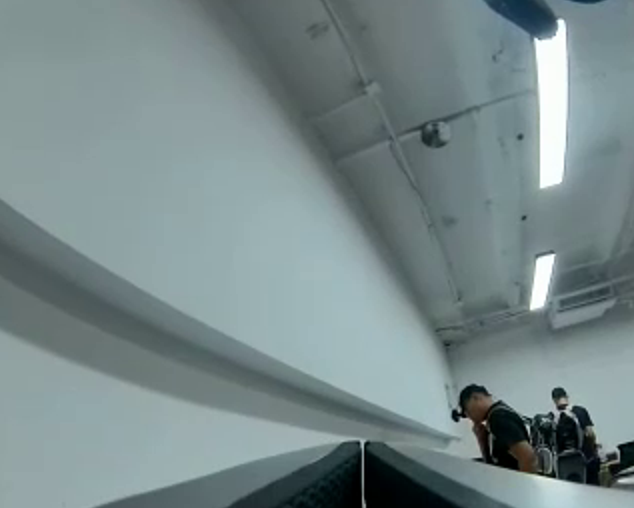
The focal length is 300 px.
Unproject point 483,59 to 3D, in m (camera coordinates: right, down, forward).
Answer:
(1.053, -1.353, 1.707)

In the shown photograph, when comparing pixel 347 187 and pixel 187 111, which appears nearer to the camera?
pixel 187 111

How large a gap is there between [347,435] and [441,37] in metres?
2.432

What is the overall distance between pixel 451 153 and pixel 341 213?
3.815 ft

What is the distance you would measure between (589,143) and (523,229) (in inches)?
45.19

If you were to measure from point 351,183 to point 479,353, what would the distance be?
377.8 centimetres

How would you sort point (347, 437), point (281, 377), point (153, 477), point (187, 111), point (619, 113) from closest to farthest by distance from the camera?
point (153, 477) → point (187, 111) → point (281, 377) → point (347, 437) → point (619, 113)

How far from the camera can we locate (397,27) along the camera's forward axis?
1.657 m

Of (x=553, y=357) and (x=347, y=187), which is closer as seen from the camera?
(x=347, y=187)

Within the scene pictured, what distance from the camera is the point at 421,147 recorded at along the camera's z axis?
7.538 ft

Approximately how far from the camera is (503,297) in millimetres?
3794

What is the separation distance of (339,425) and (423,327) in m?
2.258

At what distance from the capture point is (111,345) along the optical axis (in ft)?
2.069

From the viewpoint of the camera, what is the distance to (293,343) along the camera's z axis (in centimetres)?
100.6

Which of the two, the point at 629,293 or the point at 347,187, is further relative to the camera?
the point at 629,293

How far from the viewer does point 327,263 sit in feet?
4.887

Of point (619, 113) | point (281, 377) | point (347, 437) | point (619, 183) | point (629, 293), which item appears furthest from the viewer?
point (629, 293)

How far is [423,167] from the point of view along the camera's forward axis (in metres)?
2.433

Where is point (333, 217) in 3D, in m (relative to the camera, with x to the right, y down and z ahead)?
(0.091, -0.218, 1.779)

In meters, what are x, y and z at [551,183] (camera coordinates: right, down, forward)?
(1.688, -0.581, 1.840)

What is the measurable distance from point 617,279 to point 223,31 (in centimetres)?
524.4

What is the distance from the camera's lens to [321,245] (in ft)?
4.904

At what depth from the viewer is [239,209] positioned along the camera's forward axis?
3.300 ft
